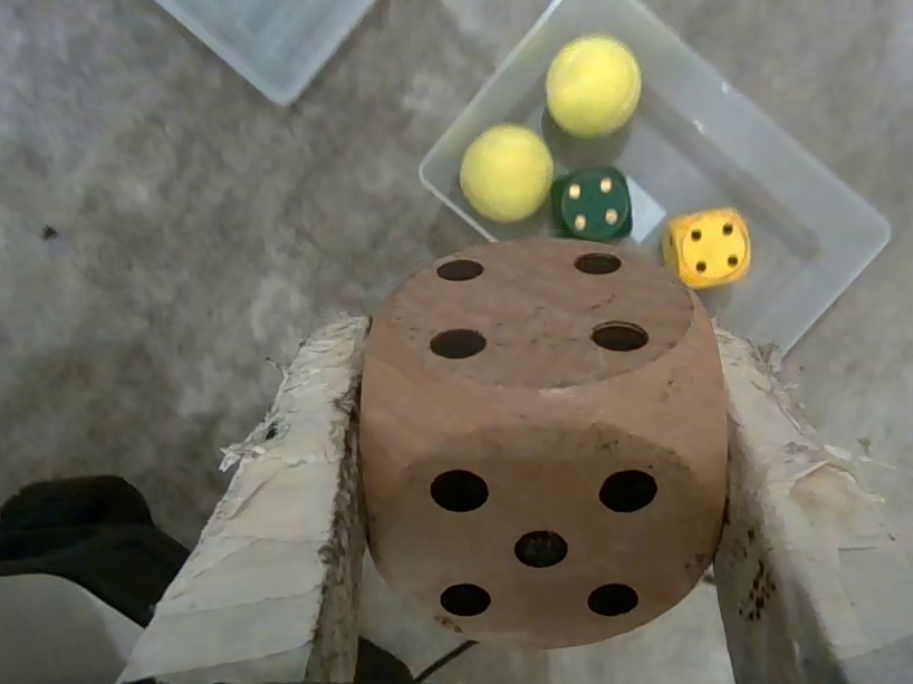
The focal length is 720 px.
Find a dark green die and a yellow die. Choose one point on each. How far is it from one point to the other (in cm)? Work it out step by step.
Dark green die: at (587, 191), depth ≈ 48.4 cm
Yellow die: at (707, 235), depth ≈ 48.2 cm
Difference across the image ≈ 8.6 cm
Depth difference = 48.4 − 48.2 = 0.2 cm
Distance = √(difference across the image² + depth difference²) = √(8.6² + 0.2²) = 8.6 cm
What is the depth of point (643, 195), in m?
0.533
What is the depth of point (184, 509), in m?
0.582
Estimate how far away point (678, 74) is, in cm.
47.7
